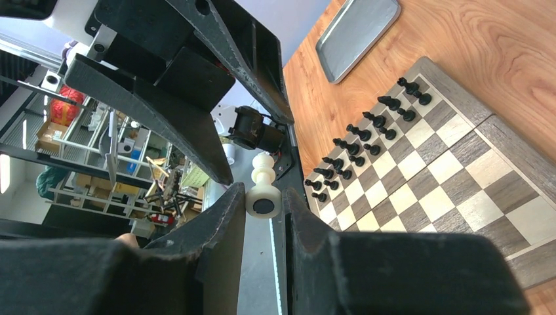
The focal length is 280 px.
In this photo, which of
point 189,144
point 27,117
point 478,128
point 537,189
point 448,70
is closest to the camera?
point 189,144

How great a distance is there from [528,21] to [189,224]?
0.41 meters

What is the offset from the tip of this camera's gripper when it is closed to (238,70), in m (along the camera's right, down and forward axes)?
(-0.015, -0.066, 0.009)

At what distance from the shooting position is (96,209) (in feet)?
13.40

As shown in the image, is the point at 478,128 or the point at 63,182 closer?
the point at 478,128

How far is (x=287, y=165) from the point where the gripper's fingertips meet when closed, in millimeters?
463

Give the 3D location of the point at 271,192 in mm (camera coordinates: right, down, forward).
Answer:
(-2, 18, 137)

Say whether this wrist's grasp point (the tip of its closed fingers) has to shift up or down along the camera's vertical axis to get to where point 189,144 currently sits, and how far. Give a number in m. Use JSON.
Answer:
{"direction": "up", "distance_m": 0.025}

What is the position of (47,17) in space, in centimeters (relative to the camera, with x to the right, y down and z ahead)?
(-13.3, -8.1, 16.2)

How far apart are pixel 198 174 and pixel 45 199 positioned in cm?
385.7

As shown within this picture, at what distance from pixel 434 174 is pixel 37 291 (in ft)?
1.17

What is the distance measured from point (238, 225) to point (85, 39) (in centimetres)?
16.5

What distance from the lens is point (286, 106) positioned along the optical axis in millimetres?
169

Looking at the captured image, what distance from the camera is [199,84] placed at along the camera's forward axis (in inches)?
8.45

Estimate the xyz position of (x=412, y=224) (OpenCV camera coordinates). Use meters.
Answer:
(0.159, 0.079, 0.325)

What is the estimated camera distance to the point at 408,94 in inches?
15.29

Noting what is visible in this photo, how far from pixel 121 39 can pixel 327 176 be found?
1.192 ft

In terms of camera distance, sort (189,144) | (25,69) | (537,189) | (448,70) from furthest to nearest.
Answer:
(25,69)
(448,70)
(537,189)
(189,144)

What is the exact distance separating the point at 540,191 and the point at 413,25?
32.8 centimetres

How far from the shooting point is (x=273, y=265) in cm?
58.0

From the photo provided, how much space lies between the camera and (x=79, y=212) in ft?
13.01

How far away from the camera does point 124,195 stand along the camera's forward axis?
4.25m

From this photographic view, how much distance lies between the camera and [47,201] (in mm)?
3762

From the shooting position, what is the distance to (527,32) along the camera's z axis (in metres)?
0.31

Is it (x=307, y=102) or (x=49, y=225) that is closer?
(x=307, y=102)

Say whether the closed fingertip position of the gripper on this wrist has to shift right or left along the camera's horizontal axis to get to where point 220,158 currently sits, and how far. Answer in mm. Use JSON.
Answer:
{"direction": "left", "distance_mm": 32}
